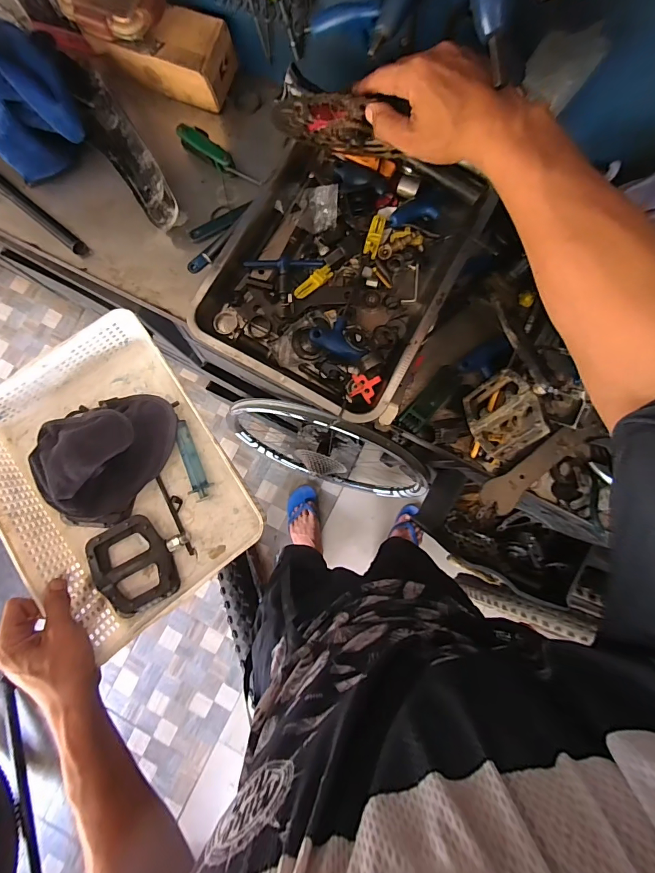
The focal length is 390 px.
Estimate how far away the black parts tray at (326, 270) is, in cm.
54.2
